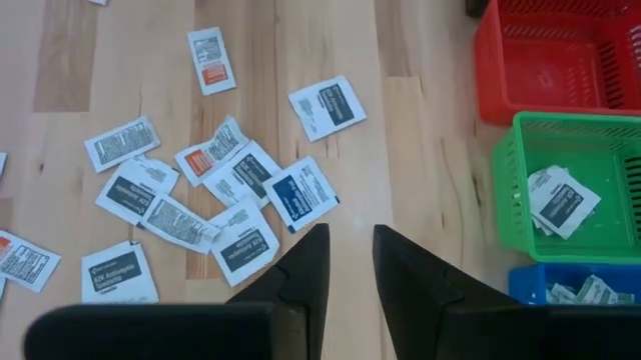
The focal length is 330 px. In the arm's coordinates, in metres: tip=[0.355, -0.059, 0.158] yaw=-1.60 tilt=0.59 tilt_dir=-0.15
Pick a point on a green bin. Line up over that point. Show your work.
Green bin: pixel (588, 144)
Where the gripper would land: (317, 247)
Offset right in the picture: about 0.240 m
Offset up in the picture: about 0.091 m
Picture right, in the arm's axes = (cos(yaw), sin(yaw)) = (cos(-1.60), sin(-1.60)) = (-0.029, -1.000)
Picture up, in the arm's axes = (-sin(yaw), cos(yaw)) = (1.000, -0.029)
Move = offset right * picture right + offset up * picture up = 0.240 * (-0.029, -1.000) + 0.091 * (1.000, -0.029) = (0.084, -0.243) m
Goal = tip + move = (0.355, -0.059) + (0.084, -0.243) = (0.439, -0.302) m
Distance to move = sqrt(0.084^2 + (-0.243)^2) = 0.257 m
Lined up before moving (within 0.02 m)? 0.257 >= 0.02, so no
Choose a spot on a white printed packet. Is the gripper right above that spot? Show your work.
White printed packet: pixel (301, 194)
Where the gripper would land: (317, 247)
Offset right in the picture: about -0.014 m
Offset up in the picture: about 0.046 m
Picture right, in the arm's axes = (cos(yaw), sin(yaw)) = (cos(-1.60), sin(-1.60)) = (-0.029, -1.000)
Picture up, in the arm's axes = (-sin(yaw), cos(yaw)) = (1.000, -0.029)
Move = offset right * picture right + offset up * picture up = -0.014 * (-0.029, -1.000) + 0.046 * (1.000, -0.029) = (0.046, 0.013) m
Goal = tip + move = (0.355, -0.059) + (0.046, 0.013) = (0.401, -0.046) m
Distance to move = sqrt(0.046^2 + 0.013^2) = 0.048 m
Lined up (within 0.02 m)? 0.048 >= 0.02, so no
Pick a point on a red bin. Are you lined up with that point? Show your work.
Red bin: pixel (557, 46)
Where the gripper would land: (317, 247)
Offset right in the picture: about 0.240 m
Offset up in the picture: about 0.200 m
Picture right, in the arm's axes = (cos(yaw), sin(yaw)) = (cos(-1.60), sin(-1.60)) = (-0.029, -1.000)
Picture up, in the arm's axes = (-sin(yaw), cos(yaw)) = (1.000, -0.029)
Move = offset right * picture right + offset up * picture up = 0.240 * (-0.029, -1.000) + 0.200 * (1.000, -0.029) = (0.193, -0.246) m
Goal = tip + move = (0.355, -0.059) + (0.193, -0.246) = (0.548, -0.305) m
Distance to move = sqrt(0.193^2 + (-0.246)^2) = 0.313 m
Lined up (within 0.02 m)? 0.313 >= 0.02, so no
